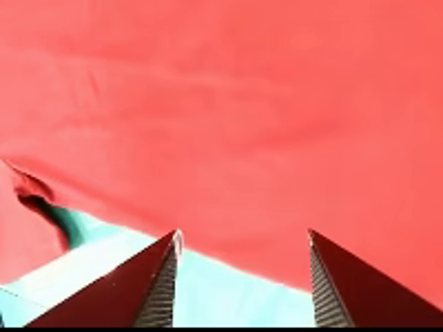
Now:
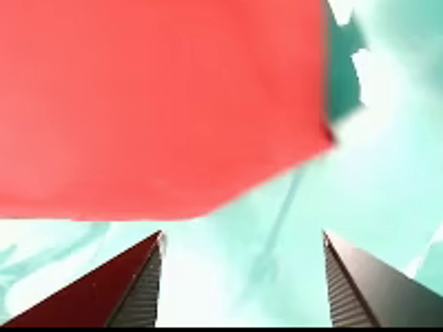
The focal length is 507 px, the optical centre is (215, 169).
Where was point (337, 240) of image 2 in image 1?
on the gripper
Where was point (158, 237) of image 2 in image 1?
on the gripper
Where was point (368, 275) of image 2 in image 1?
on the gripper
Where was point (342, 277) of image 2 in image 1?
on the gripper
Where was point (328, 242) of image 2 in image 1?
on the gripper
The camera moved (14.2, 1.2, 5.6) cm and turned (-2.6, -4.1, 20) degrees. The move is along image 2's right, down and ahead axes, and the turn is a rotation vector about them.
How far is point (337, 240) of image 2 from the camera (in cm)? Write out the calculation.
Match in image 1: it moves with the camera, so can't triangulate
Depth ≈ 15.4 cm
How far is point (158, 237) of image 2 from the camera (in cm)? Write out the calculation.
Match in image 1: it moves with the camera, so can't triangulate
Depth ≈ 16.1 cm
